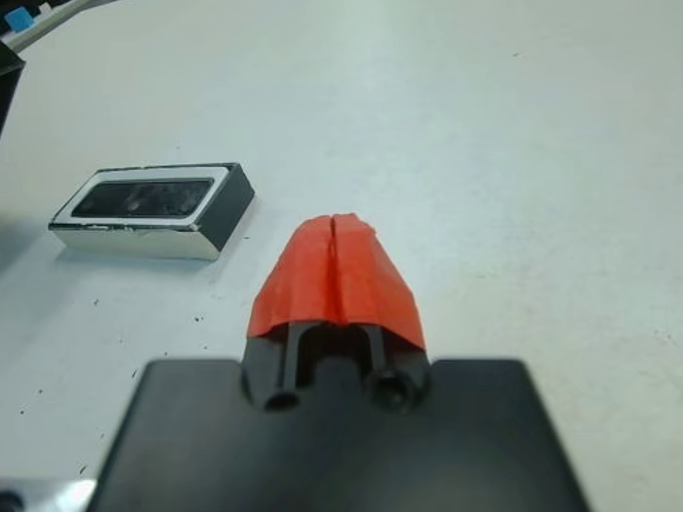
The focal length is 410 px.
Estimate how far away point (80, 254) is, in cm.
23.6
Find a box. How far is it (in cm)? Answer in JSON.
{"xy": [153, 210], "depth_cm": 20.4}
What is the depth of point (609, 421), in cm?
11.1
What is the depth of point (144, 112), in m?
0.352
